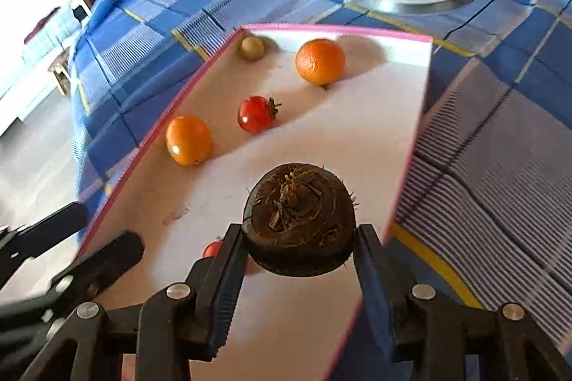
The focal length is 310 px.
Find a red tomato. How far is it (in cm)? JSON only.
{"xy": [257, 111], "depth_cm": 22.6}
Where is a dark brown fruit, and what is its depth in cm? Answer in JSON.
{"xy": [299, 225], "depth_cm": 10.9}
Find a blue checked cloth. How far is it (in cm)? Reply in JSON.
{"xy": [562, 170], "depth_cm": 16.0}
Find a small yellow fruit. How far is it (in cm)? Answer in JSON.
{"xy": [251, 49], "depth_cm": 28.6}
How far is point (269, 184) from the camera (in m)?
0.12
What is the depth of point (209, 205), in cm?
21.1
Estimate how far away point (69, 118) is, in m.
1.43
